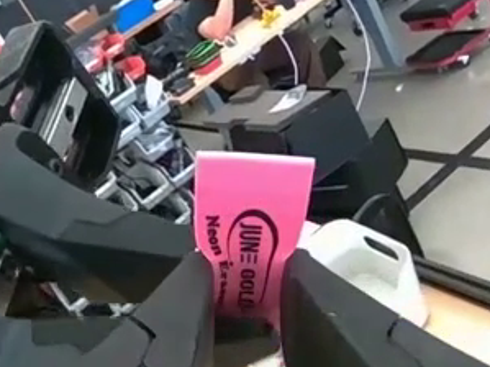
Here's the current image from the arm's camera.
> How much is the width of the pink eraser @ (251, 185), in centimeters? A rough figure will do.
2 cm
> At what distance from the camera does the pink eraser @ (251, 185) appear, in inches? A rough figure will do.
4 in
